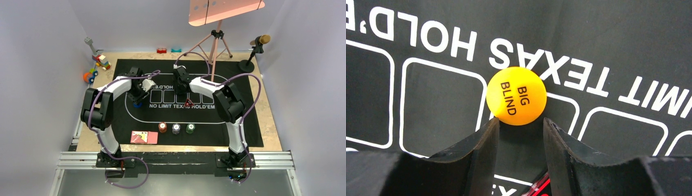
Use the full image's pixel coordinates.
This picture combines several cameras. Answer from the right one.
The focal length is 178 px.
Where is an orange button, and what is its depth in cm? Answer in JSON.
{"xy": [516, 96], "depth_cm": 13.6}
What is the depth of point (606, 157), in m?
0.075
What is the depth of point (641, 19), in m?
0.124
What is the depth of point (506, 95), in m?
0.136
